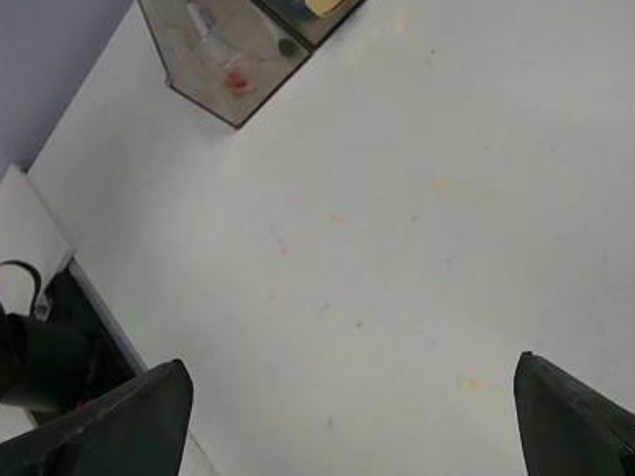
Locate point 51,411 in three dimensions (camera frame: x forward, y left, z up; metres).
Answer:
(0.470, 0.189, -0.124)

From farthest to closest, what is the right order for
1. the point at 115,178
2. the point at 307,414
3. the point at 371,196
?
the point at 115,178 > the point at 371,196 > the point at 307,414

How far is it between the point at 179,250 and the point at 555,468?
0.392 meters

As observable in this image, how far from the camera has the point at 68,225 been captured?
1.928 ft

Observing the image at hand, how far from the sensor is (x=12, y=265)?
0.619m

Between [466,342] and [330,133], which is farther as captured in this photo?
[330,133]

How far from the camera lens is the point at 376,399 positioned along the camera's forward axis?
33.0 cm

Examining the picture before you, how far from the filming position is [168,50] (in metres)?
0.468

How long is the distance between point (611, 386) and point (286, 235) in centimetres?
21.8

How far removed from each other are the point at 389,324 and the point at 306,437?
0.078 meters

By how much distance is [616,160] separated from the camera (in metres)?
0.293

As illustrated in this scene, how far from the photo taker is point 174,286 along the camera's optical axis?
1.526 ft

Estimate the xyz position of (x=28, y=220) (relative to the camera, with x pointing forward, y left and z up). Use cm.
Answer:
(62.8, 26.7, 1.5)

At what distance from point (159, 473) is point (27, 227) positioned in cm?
55.5

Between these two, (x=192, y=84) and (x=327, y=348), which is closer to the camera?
(x=327, y=348)

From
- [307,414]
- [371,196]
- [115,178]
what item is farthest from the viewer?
[115,178]

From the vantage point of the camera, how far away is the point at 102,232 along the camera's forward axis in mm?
547

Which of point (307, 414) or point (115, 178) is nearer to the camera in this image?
point (307, 414)

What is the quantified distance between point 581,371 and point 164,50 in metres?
0.345

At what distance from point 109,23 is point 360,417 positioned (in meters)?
0.505

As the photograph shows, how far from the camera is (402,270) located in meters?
0.347

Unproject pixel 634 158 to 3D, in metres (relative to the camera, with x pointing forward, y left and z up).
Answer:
(0.288, -0.145, 0.037)

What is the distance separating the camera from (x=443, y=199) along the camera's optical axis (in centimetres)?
34.7
